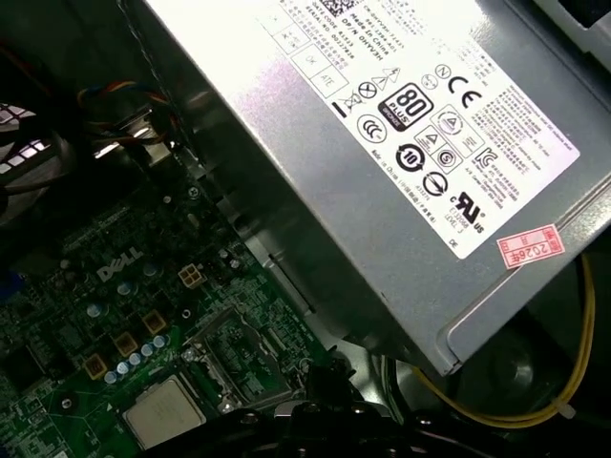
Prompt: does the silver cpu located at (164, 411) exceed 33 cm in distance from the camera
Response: No.

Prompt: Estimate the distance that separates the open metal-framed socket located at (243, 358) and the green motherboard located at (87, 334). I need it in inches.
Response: 3.4 in.

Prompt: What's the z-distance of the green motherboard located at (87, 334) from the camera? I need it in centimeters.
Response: 20.5 cm.

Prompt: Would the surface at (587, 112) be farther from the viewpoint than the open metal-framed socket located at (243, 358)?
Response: No.

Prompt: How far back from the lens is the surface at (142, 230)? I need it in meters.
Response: 0.220 m.

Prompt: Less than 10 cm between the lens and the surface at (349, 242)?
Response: Yes.

